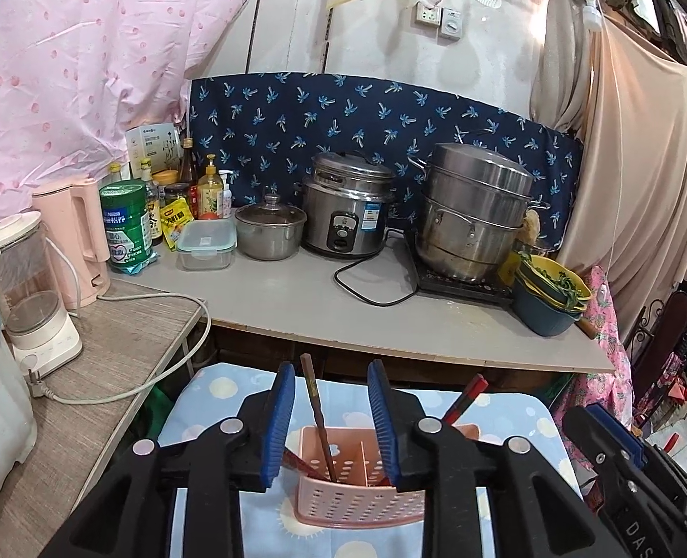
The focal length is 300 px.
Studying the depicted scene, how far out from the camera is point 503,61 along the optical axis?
800 millimetres

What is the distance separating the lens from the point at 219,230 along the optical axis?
713 mm

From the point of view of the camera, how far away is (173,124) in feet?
2.810

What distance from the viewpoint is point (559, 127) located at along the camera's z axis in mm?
801

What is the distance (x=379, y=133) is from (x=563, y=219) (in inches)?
28.10

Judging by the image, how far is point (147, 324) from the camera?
1.427 ft

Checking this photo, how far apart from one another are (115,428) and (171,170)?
2.750 ft

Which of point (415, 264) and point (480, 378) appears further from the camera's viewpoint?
point (415, 264)

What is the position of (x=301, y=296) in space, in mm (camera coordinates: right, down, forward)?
(-89, 38, 636)

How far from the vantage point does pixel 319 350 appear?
0.567 metres

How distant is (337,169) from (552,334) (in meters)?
0.706

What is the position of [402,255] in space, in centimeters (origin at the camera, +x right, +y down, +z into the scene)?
(18.1, -7.2, 91.4)

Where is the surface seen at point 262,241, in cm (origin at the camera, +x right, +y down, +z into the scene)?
(-20.0, -9.4, 72.3)

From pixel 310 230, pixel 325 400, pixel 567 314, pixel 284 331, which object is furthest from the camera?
pixel 310 230

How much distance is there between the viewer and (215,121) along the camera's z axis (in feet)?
2.934

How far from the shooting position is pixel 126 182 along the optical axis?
0.560 m

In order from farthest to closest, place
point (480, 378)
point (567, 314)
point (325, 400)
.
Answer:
point (567, 314) → point (325, 400) → point (480, 378)

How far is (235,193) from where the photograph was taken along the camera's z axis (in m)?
1.050

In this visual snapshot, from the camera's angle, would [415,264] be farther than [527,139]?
No

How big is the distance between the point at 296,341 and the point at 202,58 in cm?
99.4

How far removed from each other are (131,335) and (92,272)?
175 millimetres

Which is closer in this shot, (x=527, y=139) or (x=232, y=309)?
(x=232, y=309)

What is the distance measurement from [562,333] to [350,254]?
0.650m
